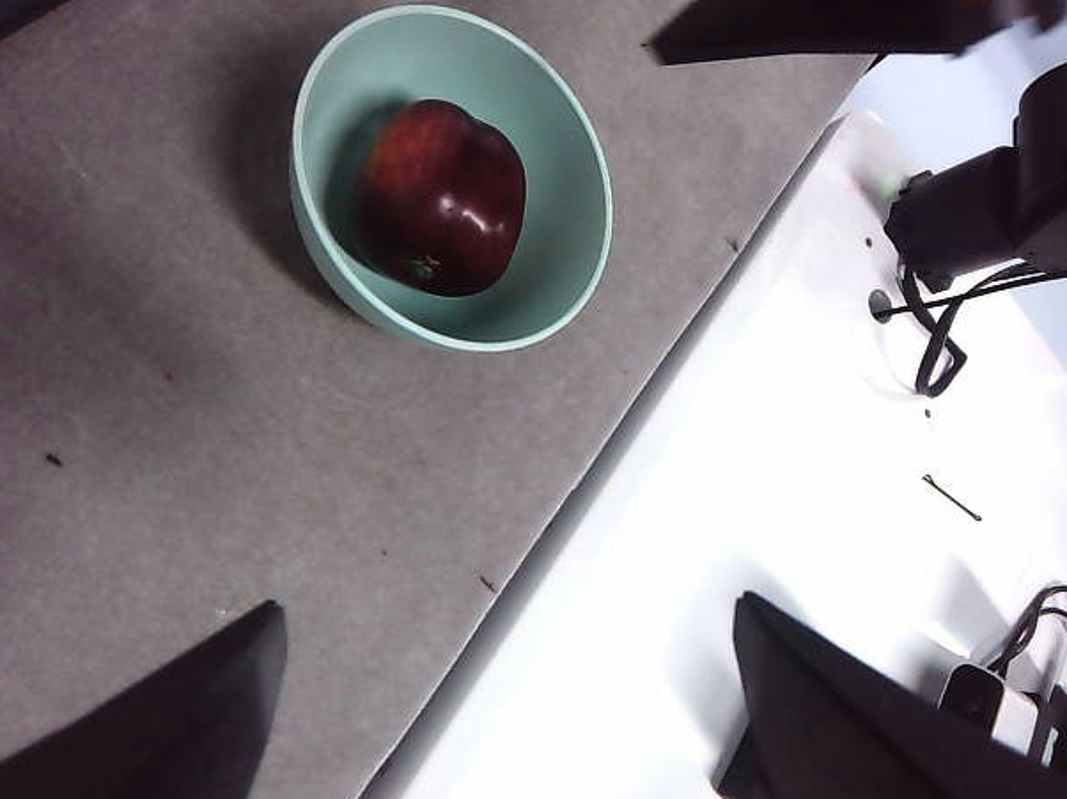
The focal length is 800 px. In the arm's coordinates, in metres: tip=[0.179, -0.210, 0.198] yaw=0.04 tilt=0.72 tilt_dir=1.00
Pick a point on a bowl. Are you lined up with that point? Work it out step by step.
Bowl: at (403, 54)
Going straight down, the gripper lands at: (286, 611)
Error right in the picture ≈ 0.023 m
Error up in the picture ≈ 0.196 m
Picture right, in the arm's axes = (cos(yaw), sin(yaw)) = (cos(0.04), sin(0.04)) = (0.999, 0.040)
Picture up, in the arm's axes = (-sin(yaw), cos(yaw)) = (-0.040, 0.999)
Move = error right * picture right + error up * picture up = 0.023 * (0.999, 0.040) + 0.196 * (-0.040, 0.999) = (0.015, 0.197) m
Goal = tip + move = (0.179, -0.210) + (0.015, 0.197) = (0.194, -0.013) m
Length of the move = sqrt(0.015^2 + 0.197^2) = 0.198 m
Lined up (within 0.02 m)? 0.198 >= 0.02, so no
